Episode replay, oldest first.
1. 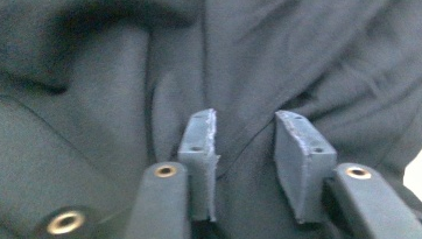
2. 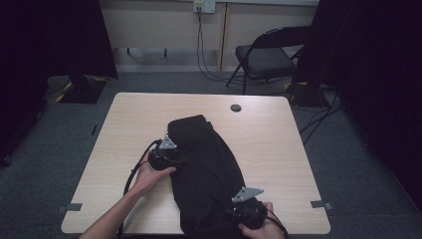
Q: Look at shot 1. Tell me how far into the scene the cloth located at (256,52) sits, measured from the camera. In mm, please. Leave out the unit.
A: 136
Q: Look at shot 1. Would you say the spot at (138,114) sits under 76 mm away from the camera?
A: No
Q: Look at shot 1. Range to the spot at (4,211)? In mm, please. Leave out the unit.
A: 100
